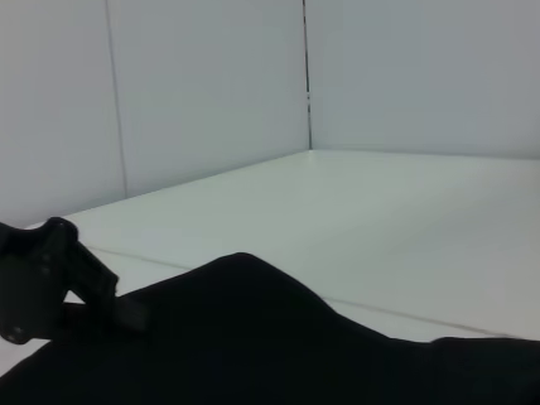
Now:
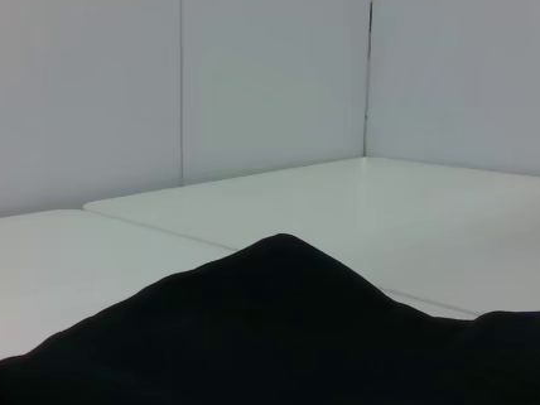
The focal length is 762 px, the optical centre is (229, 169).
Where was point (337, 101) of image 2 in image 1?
[279, 97]
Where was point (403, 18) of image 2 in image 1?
[335, 9]
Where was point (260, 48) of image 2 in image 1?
[195, 53]
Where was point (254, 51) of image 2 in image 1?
[189, 56]
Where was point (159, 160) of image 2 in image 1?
[103, 177]
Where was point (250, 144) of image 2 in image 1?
[195, 149]
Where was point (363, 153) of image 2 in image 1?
[309, 146]
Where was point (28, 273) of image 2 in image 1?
out of view
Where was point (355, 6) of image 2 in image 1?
[287, 1]
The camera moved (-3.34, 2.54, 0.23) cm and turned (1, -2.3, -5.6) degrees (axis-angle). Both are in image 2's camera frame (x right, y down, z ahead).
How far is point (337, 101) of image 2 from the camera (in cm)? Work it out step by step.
In image 1: (279, 97)
Lens distortion: small
With the camera's turn undone = (279, 97) rotated by (-1, 2.3, 5.6) degrees = (316, 117)
Disparity in x = 316 − 337 = -21 px
Pixels from centre = 316 − 229 = 87 px
Depth = (focal length × move right − pixels from centre × move ahead) / disparity = (762 × (-3.34) − 87 × 0.23) / (-21) = (-2545.08 − 20.01) / (-21) = -2565.09 / (-21) = 122.1 cm
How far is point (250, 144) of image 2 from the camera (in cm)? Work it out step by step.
In image 1: (195, 149)
Lens distortion: small
With the camera's turn undone = (195, 149) rotated by (-1, 2.3, 5.6) degrees = (227, 161)
Disparity in x = 227 − 250 = -23 px
Pixels from centre = 227 − 229 = -2 px
Depth = (focal length × move right − pixels from centre × move ahead) / disparity = (762 × (-3.34) − (-2) × 0.23) / (-23) = (-2545.08 − (-0.46)) / (-23) = -2544.62 / (-23) = 110.6 cm
